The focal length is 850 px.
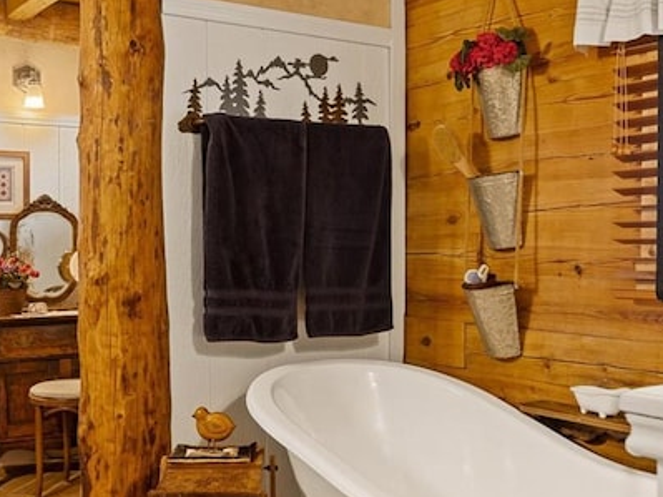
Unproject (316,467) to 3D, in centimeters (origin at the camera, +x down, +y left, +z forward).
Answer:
(56, 4, 220)

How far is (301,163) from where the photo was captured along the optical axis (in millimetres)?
3011

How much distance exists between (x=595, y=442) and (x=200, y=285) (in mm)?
1376

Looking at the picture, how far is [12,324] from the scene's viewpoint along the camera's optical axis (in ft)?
14.3

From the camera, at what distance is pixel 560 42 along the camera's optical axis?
2857 mm

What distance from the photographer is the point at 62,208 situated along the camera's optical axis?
5.00m

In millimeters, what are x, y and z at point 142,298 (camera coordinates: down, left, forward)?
(153, 579, 2561)

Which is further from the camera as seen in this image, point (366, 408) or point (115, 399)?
point (366, 408)

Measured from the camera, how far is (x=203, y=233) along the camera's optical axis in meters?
2.87

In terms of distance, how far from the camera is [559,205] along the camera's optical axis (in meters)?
2.87

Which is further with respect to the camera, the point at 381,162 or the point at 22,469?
the point at 22,469

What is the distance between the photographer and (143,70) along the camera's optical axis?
102 inches

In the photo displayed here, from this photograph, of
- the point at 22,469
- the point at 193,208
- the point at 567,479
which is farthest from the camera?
the point at 22,469

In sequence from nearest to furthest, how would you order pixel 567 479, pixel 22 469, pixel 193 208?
pixel 567 479, pixel 193 208, pixel 22 469

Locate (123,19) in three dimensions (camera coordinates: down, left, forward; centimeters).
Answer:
(-70, 63, 254)

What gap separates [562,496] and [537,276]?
0.77 metres

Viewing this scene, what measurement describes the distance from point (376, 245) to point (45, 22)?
9.43ft

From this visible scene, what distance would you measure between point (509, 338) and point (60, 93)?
3.27 m

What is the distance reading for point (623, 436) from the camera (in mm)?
2588

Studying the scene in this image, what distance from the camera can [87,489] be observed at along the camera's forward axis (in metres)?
2.51

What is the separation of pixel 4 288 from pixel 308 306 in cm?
218

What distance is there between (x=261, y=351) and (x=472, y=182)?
962 mm

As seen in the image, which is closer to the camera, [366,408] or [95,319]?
[95,319]
